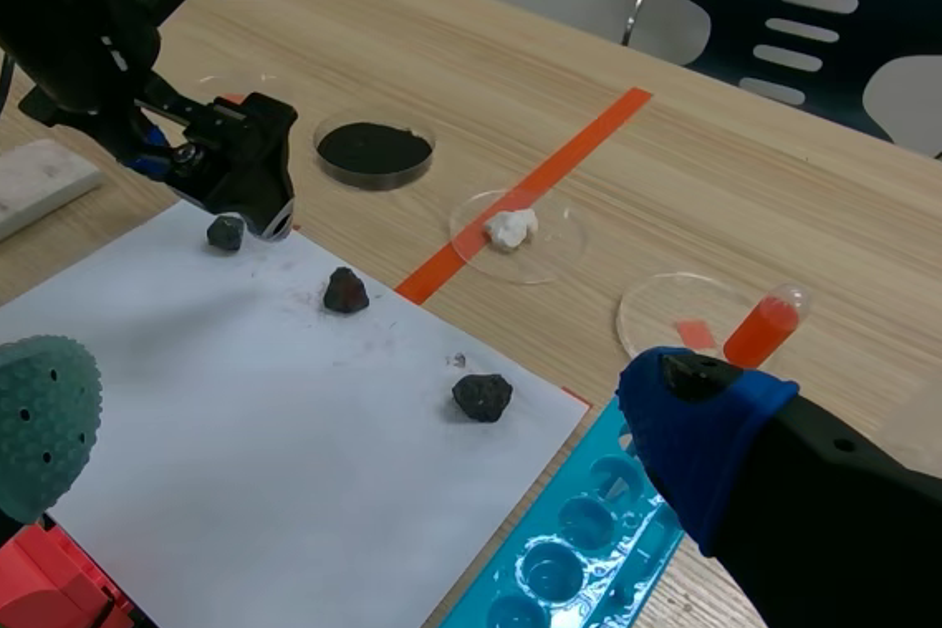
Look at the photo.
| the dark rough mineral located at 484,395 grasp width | 29 mm |
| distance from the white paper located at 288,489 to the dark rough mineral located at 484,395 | 106 mm |
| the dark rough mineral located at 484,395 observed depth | 328 mm |
